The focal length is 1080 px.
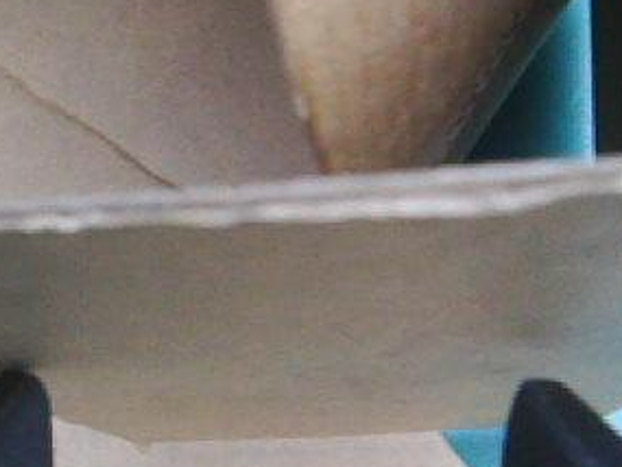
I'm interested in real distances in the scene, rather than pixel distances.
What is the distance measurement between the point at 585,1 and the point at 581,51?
0.043 feet

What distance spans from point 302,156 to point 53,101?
0.219 ft

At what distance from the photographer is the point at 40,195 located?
0.268 meters

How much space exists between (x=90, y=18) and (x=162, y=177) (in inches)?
1.93

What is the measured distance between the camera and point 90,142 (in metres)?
0.270

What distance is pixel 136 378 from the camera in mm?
135

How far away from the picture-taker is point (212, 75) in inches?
10.60

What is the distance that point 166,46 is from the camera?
0.273 meters

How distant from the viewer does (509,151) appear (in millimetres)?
255

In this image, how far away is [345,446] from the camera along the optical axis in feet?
0.791

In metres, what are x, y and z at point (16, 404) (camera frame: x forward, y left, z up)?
(0.108, 0.029, -0.017)

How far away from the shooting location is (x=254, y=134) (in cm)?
26.4

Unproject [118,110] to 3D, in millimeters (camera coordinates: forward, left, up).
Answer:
(270, 49, 31)

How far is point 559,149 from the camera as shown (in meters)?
0.253

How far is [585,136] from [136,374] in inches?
6.04

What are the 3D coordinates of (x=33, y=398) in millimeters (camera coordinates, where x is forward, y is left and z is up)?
(112, 29, -17)
